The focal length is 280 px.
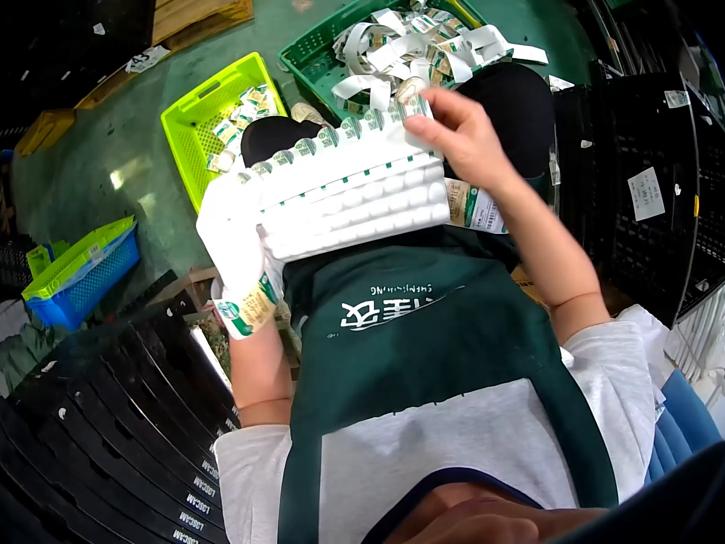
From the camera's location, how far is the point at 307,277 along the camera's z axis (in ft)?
1.367

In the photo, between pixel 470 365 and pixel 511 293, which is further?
pixel 511 293

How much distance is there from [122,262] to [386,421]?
1226 mm

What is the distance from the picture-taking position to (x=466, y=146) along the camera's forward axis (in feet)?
0.701

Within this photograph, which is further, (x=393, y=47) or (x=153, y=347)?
(x=393, y=47)

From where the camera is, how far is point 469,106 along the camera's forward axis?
8.08 inches

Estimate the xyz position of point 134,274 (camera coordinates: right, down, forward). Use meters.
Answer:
(-1.154, 0.010, 1.063)

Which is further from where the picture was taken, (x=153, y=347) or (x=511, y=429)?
(x=153, y=347)

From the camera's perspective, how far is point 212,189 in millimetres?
217

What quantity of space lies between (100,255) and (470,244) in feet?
3.915

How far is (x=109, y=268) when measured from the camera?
77.4 centimetres

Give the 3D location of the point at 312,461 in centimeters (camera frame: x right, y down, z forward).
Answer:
(-3.7, 15.4, 18.5)

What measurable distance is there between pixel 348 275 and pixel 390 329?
14.1 cm

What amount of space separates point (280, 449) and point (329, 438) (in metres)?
0.051

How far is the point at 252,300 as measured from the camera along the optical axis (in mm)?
267

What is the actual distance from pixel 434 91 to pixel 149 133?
1.190m

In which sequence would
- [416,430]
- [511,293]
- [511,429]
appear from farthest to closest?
[511,293] → [416,430] → [511,429]

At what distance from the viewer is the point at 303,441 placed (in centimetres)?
20.3

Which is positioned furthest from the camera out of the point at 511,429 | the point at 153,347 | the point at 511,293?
the point at 153,347

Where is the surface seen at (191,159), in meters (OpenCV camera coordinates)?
(-0.590, -0.396, 0.781)

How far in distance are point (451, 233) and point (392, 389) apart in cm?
24.7

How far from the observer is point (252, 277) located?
0.254 meters

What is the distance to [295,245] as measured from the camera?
1.017 ft
